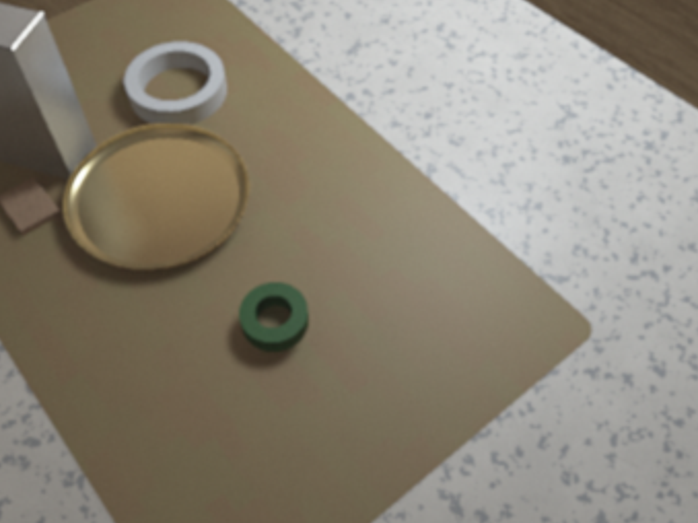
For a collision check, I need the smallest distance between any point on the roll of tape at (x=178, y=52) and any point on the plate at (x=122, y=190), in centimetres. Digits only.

0.7

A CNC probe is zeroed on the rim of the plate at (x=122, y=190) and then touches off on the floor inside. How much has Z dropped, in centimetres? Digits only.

1.0

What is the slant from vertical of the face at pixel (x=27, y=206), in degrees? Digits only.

90

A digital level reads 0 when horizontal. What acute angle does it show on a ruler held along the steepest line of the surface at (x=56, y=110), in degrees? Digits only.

90

